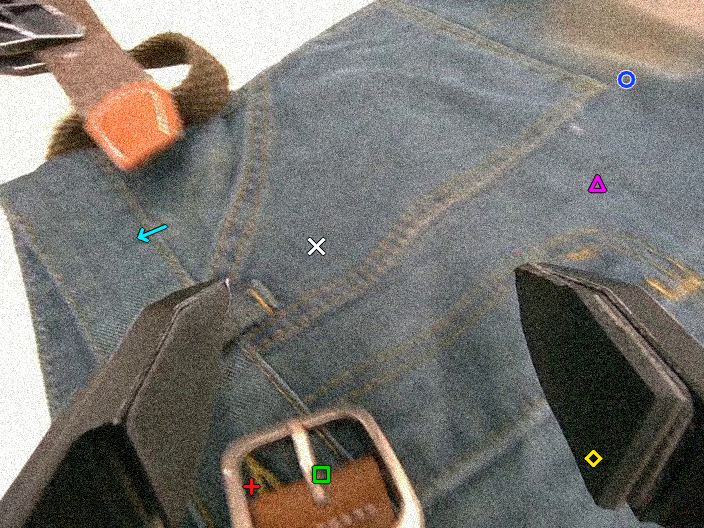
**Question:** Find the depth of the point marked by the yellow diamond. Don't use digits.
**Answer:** Seven centimetres.

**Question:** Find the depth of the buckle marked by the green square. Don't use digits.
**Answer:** Eleven centimetres.

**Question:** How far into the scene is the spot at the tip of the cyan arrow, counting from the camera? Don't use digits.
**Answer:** Seventeen centimetres.

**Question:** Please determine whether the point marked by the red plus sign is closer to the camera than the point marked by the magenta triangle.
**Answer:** Yep.

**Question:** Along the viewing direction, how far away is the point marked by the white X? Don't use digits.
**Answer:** Sixteen centimetres.

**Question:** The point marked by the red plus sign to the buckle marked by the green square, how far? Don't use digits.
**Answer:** Two centimetres.

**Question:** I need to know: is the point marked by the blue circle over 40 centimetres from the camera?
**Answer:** Nope.

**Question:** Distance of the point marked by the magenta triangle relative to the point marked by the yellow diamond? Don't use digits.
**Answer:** Thirteen centimetres.

